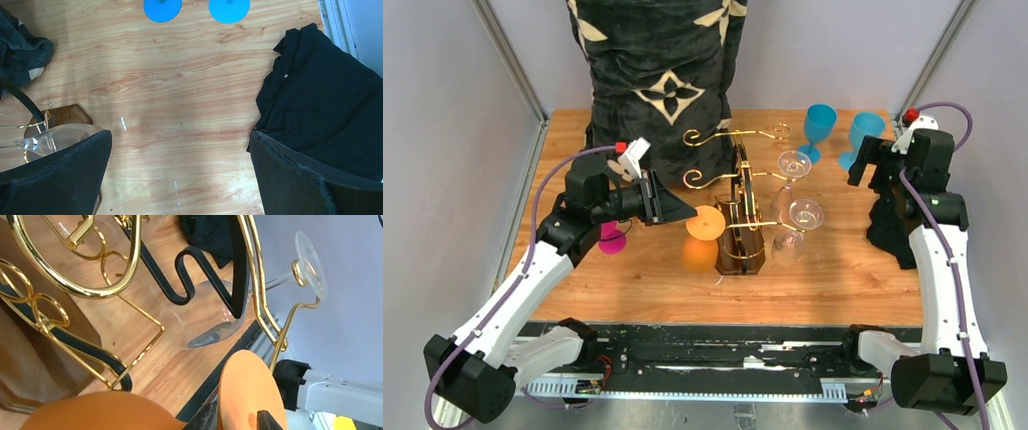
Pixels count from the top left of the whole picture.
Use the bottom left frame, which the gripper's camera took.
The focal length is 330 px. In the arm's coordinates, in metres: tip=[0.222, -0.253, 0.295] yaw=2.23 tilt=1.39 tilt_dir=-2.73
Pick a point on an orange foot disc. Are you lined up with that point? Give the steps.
Orange foot disc: pixel (244, 400)
Going straight down, the gripper lands at: (232, 410)
Gap right in the image ≈ 0.011 m
Gap up in the image ≈ 0.007 m
Image right, in the arm's axes = (cos(yaw), sin(yaw)) = (cos(2.23), sin(2.23)) = (-0.612, 0.790)
Image up, in the arm's axes = (-sin(yaw), cos(yaw)) = (-0.790, -0.612)
Move = gap right × image right + gap up × image up = 0.011 × (-0.612, 0.790) + 0.007 × (-0.790, -0.612) = (-0.012, 0.004) m
Target = tip + move = (0.222, -0.253) + (-0.012, 0.004) = (0.210, -0.249) m
Length of the move = √((-0.012)² + 0.004²) = 0.013 m
Lined up (within 0.02 m)? 0.013 < 0.02, so yes
